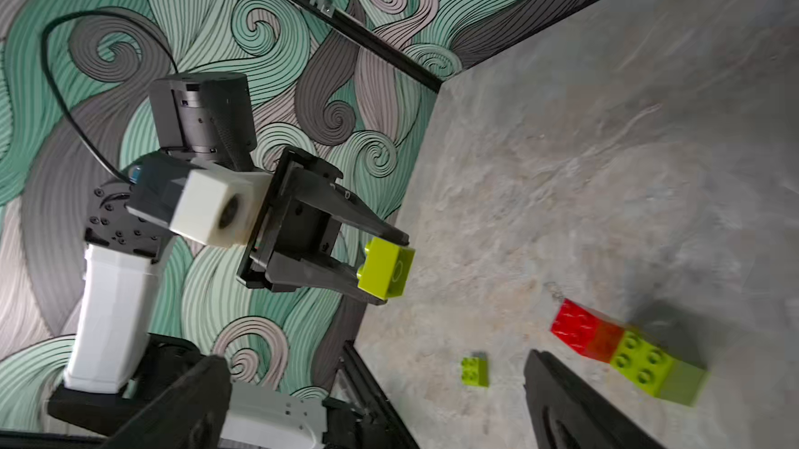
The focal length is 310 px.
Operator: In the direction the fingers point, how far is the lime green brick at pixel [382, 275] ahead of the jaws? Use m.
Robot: roughly 0.094 m
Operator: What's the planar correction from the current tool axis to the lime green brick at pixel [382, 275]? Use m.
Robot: right 0.006 m, down 0.045 m
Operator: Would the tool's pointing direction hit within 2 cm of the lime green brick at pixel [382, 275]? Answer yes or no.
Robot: no
